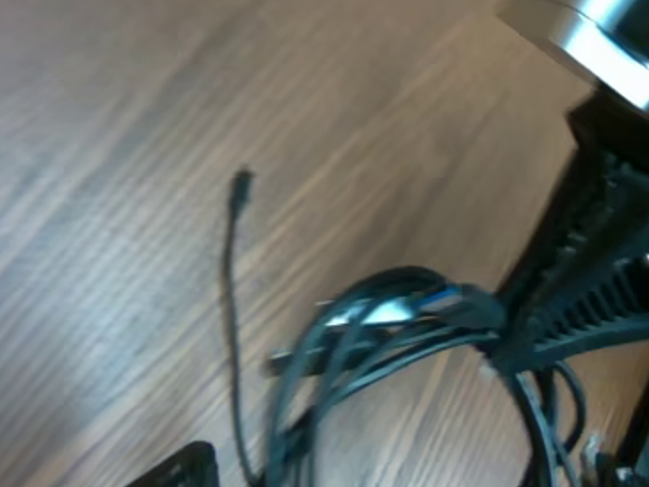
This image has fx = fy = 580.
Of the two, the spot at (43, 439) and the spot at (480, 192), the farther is the spot at (480, 192).
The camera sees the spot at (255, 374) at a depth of 15 inches.
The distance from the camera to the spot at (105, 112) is 15 inches.
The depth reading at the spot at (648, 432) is 19 inches.
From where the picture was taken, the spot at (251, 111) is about 17 inches away.
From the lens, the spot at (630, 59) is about 5 inches away.
